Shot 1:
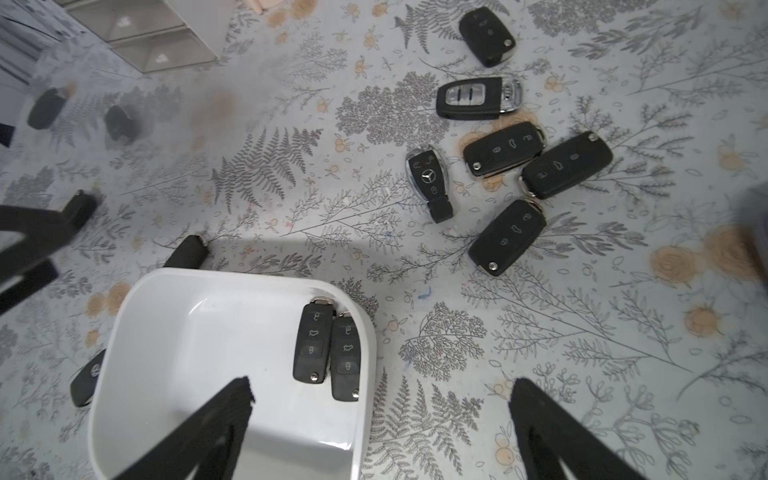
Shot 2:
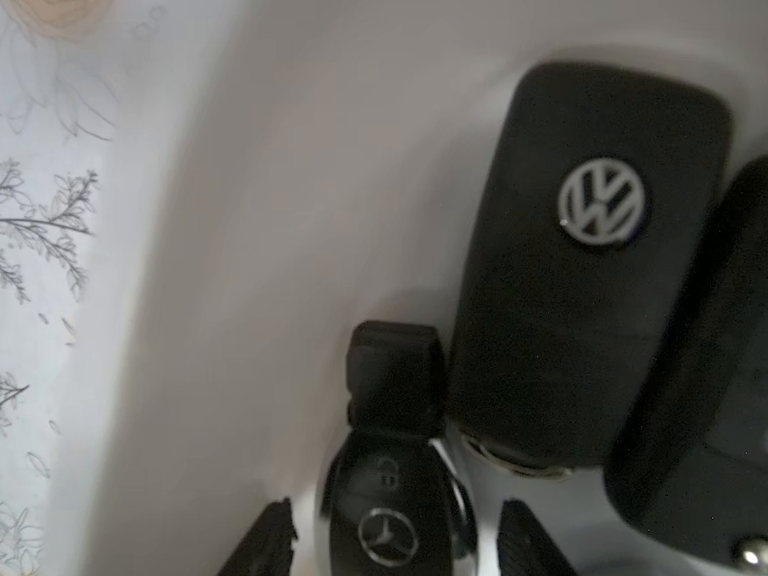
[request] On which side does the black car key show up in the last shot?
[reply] right
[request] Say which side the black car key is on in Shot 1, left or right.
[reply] right
